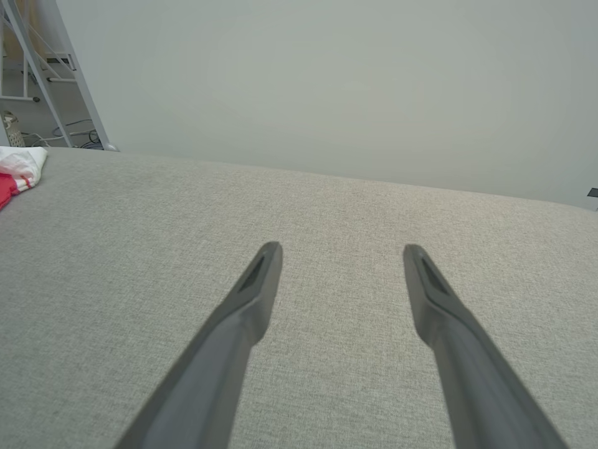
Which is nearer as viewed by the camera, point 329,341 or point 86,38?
point 329,341

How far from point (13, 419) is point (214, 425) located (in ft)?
0.780

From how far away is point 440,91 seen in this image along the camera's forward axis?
1.749 ft

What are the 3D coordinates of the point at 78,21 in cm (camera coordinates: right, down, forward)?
(-45.3, -41.8, 65.1)

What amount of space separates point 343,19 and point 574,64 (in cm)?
39.4

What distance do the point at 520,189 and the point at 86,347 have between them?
0.739 meters

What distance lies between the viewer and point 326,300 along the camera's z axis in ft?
0.851

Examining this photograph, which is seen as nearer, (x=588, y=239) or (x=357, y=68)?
(x=588, y=239)

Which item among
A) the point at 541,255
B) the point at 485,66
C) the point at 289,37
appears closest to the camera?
the point at 541,255

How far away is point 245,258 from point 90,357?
13.6 cm

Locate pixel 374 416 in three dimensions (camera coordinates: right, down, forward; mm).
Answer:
(49, 123, 190)

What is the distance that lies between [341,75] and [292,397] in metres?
0.544

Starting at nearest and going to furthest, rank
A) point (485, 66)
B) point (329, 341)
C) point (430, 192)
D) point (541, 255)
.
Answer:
1. point (329, 341)
2. point (541, 255)
3. point (430, 192)
4. point (485, 66)

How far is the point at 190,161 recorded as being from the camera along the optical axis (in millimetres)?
503

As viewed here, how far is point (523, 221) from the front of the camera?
0.354m

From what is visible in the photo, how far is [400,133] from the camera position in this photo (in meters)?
0.600

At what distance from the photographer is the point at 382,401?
196 mm

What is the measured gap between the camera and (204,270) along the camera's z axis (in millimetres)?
291

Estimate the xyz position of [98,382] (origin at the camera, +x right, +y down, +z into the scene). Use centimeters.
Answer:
(-13.6, 10.8, 21.8)

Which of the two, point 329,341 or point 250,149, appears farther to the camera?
point 250,149

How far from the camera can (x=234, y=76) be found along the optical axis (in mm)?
627

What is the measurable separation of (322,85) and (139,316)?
50.8 centimetres

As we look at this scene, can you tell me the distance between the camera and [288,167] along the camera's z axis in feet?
2.365
